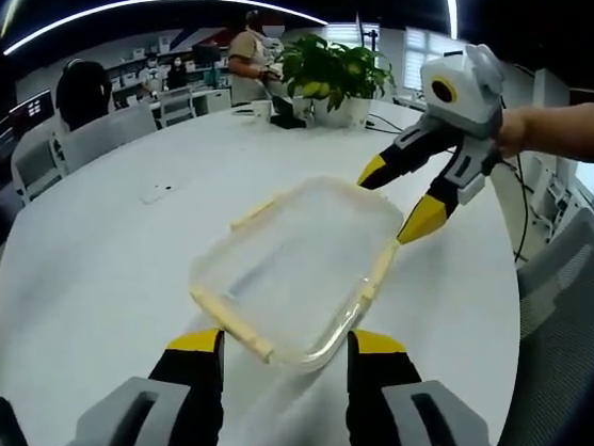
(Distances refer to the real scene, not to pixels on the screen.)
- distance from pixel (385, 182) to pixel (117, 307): 12.5 inches
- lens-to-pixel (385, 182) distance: 8.9 inches
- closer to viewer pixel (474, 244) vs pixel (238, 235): pixel (238, 235)
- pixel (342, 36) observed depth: 160.3 inches
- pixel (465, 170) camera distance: 5.8 inches
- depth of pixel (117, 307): 6.7 inches
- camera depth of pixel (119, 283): 7.7 inches
